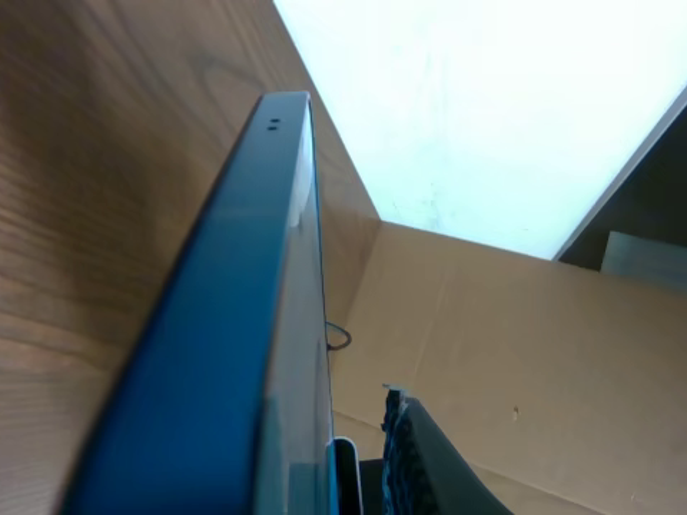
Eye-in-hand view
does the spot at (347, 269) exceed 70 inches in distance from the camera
No

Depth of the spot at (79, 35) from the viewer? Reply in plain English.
Relative to the camera, the spot at (79, 35) sits at a depth of 10.4 inches.

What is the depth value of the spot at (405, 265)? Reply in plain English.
The estimated depth of the spot at (405, 265) from the camera is 38.6 inches.

